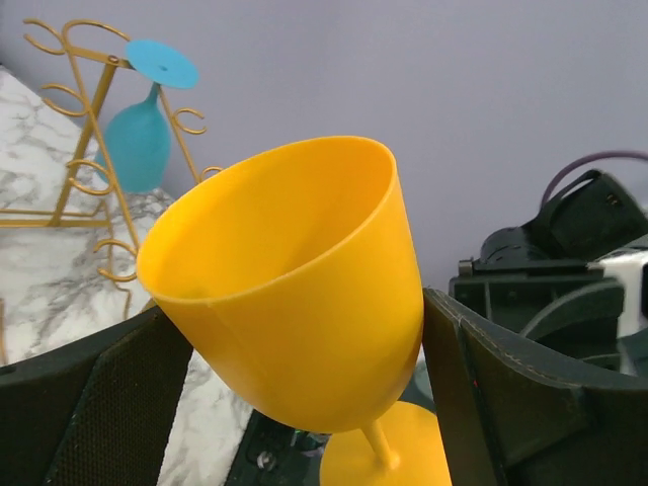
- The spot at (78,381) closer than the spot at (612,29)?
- yep
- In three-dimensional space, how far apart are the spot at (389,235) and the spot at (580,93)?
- roughly 63.4 centimetres
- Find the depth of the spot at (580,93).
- roughly 57.4 centimetres
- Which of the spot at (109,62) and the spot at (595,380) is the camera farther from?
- the spot at (109,62)
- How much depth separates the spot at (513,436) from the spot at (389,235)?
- roughly 2.2 centimetres
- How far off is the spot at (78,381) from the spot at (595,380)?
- roughly 9.1 centimetres
